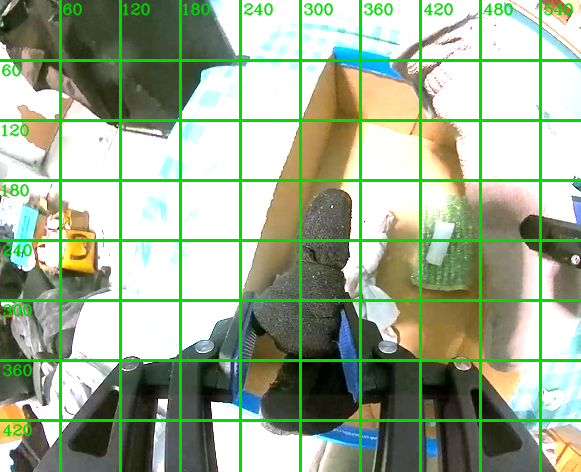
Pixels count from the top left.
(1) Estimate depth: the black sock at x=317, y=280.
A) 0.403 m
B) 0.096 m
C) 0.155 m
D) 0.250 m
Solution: B
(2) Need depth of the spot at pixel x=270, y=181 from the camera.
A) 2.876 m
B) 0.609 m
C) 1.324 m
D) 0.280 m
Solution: D
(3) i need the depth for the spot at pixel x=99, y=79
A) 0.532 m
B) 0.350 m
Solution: A
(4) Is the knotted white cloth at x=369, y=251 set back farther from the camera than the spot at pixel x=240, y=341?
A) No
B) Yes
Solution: B
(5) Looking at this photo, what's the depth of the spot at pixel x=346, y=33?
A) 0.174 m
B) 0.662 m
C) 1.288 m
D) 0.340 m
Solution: B
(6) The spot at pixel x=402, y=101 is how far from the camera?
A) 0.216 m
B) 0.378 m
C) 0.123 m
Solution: A
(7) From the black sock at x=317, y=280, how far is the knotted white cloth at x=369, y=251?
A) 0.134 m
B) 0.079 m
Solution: A
